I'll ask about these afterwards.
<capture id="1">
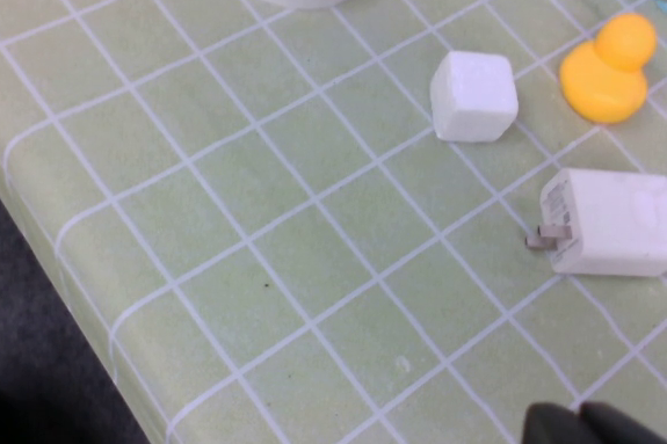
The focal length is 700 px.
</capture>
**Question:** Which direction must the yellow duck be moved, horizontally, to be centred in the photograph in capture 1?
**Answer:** Left.

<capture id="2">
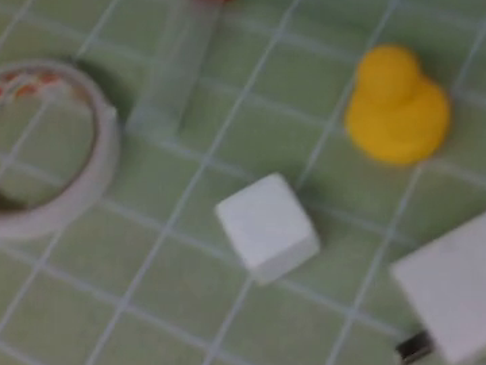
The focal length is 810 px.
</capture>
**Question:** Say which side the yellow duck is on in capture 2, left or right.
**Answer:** Right.

